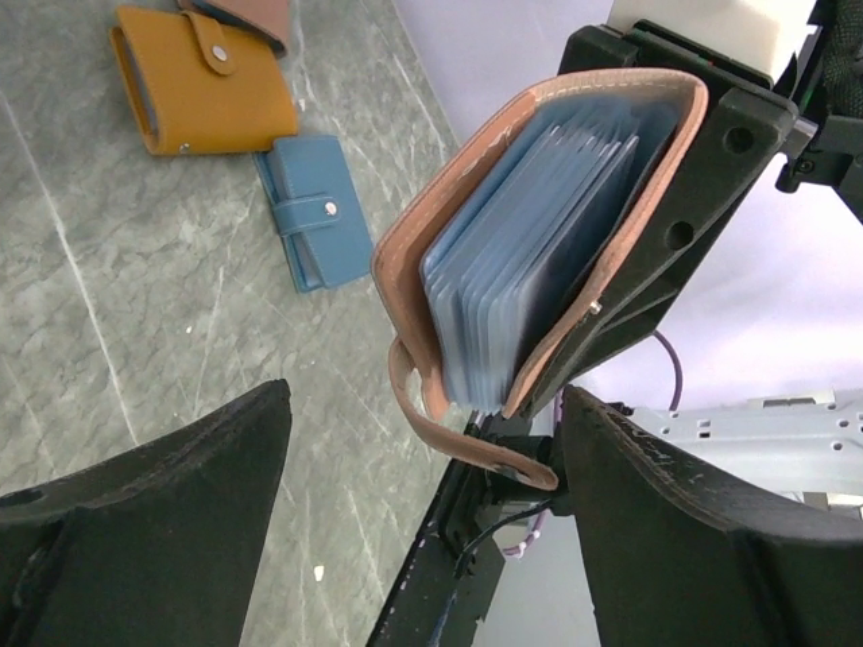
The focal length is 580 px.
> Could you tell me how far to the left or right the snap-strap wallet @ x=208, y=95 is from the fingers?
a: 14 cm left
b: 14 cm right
a
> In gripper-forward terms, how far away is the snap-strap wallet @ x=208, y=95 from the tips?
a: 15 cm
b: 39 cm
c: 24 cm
c
